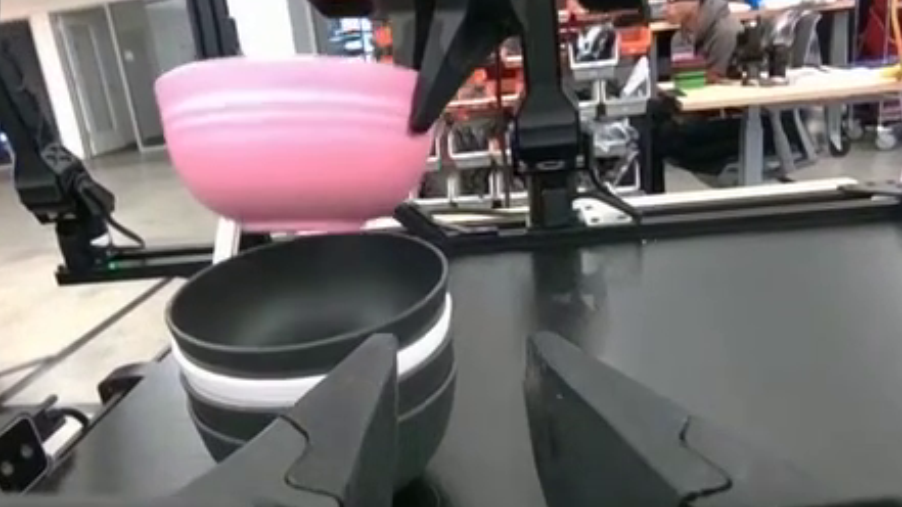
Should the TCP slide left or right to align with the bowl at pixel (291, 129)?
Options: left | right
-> left
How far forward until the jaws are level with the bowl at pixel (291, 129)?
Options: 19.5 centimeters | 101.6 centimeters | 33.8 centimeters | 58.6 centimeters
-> 19.5 centimeters
